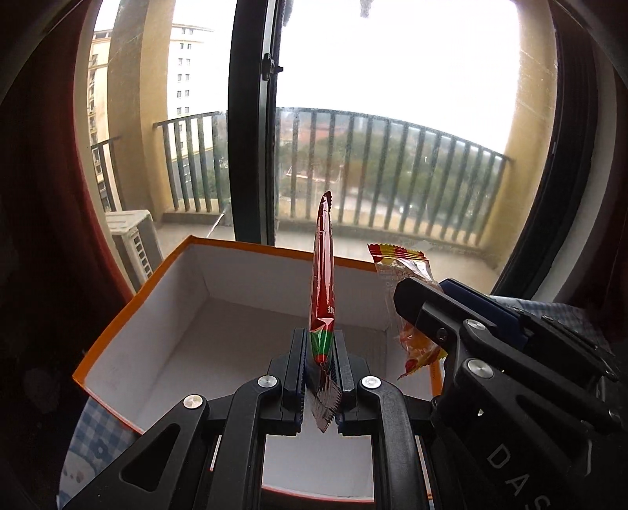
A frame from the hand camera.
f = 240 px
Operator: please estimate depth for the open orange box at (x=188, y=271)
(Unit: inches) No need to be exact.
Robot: 11 in.
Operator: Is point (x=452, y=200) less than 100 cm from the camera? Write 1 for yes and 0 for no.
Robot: 1
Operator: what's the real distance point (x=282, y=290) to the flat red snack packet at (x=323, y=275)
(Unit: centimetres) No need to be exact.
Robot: 23 cm.
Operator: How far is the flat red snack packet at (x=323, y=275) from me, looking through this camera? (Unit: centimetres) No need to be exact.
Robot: 10 cm.
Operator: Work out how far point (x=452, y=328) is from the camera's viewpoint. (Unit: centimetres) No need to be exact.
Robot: 7 cm.
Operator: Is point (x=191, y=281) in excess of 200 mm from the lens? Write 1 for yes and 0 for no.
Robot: 1
